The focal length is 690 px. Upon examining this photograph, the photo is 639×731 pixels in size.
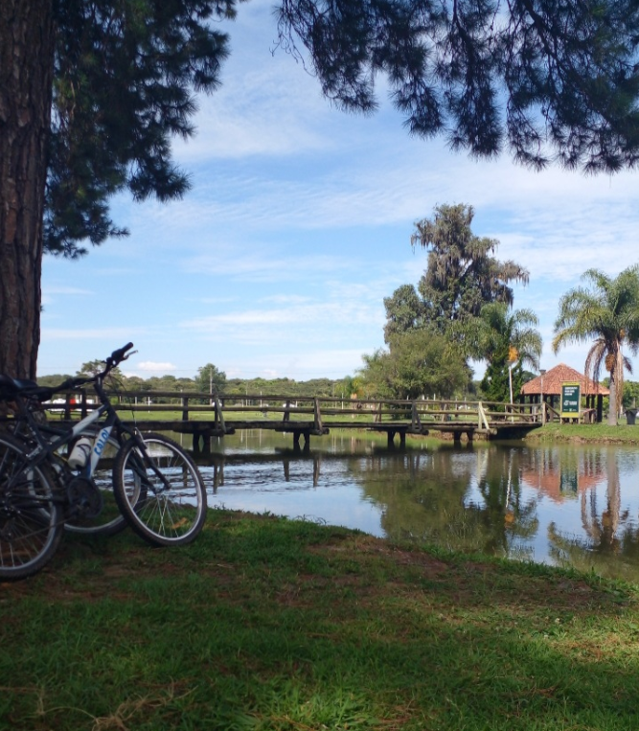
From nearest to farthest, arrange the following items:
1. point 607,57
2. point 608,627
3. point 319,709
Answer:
point 319,709 < point 608,627 < point 607,57

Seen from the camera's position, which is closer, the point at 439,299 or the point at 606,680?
the point at 606,680

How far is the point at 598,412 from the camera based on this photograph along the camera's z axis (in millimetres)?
39406

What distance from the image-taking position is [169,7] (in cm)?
738

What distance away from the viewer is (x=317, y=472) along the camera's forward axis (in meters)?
15.4

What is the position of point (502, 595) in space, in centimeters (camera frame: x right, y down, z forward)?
(101, 127, 384)

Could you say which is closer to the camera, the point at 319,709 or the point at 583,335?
the point at 319,709

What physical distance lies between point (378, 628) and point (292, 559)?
1.20m

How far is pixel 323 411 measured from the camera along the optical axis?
23.0 m

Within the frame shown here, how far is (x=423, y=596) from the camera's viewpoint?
3615 millimetres

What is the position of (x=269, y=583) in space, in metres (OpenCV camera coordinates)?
(-0.26, 1.13, 3.58)

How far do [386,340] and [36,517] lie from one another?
164 ft

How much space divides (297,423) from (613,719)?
779 inches

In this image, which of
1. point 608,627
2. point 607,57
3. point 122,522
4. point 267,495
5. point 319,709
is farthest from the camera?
point 267,495

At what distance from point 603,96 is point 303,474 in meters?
9.98

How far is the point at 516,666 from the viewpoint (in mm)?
2682

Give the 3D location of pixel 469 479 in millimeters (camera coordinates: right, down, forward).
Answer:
(3137, 2377, 14438)

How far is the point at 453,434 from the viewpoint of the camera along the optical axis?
28.5 meters

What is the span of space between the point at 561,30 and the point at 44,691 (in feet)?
25.3

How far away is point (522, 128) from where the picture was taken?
8.42 metres

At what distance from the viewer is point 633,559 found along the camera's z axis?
7.08m

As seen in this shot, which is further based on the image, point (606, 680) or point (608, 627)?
point (608, 627)

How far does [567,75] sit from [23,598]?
7.38 meters
